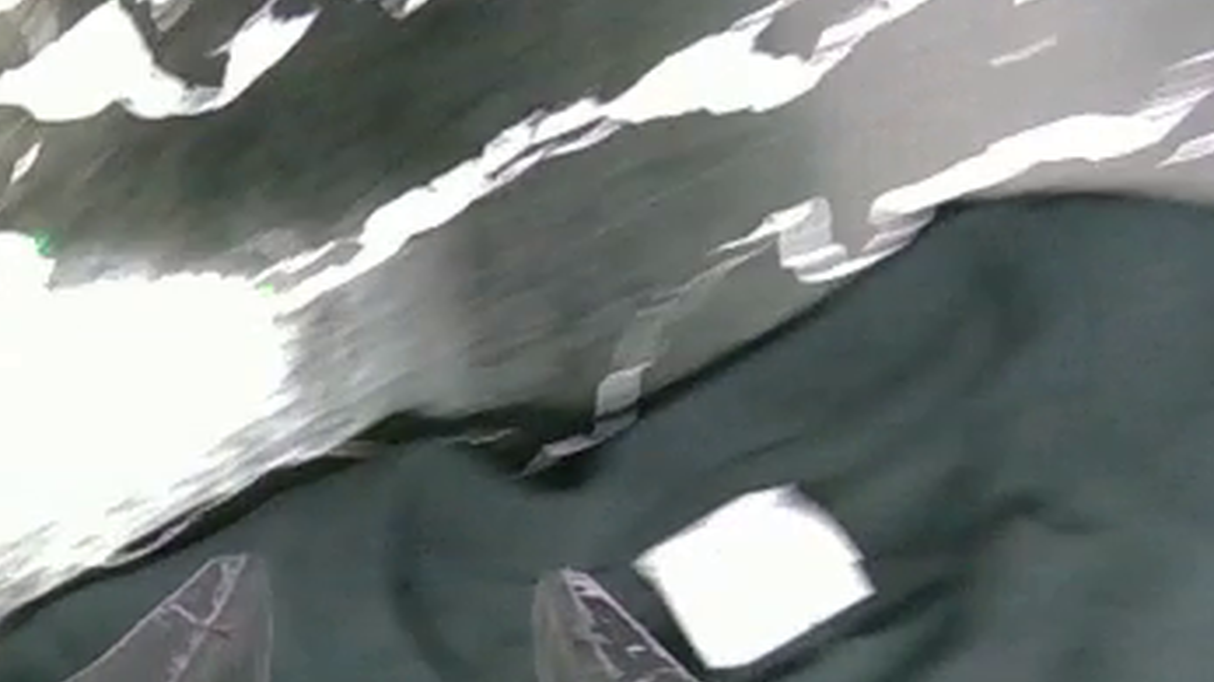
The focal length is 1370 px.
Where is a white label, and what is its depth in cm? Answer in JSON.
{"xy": [757, 571], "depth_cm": 28.1}
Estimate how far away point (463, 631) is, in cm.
27.2
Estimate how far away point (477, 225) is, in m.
0.242
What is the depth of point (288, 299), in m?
0.241
